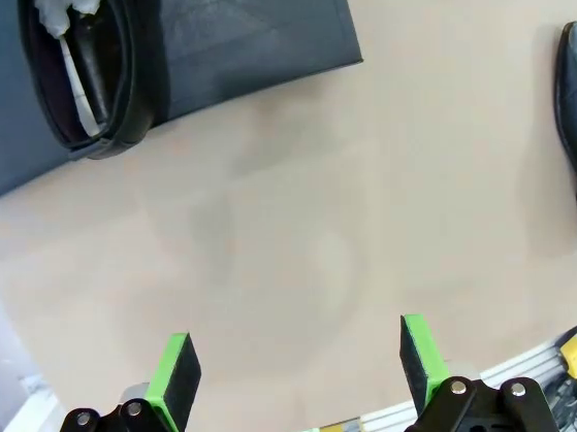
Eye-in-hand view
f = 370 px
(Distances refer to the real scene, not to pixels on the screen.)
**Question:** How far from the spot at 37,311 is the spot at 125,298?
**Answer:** approx. 13.1 cm

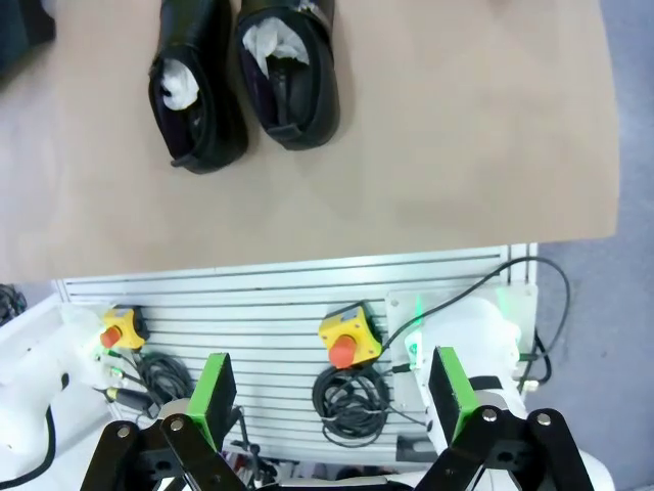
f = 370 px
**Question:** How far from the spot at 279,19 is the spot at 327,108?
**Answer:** approx. 9.1 cm

